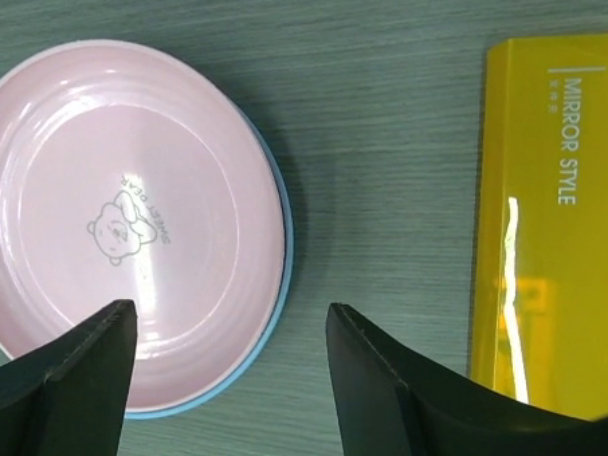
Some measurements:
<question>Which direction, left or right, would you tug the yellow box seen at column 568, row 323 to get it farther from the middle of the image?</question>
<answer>right</answer>
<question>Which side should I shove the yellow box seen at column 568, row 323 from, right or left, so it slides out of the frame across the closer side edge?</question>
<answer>left</answer>
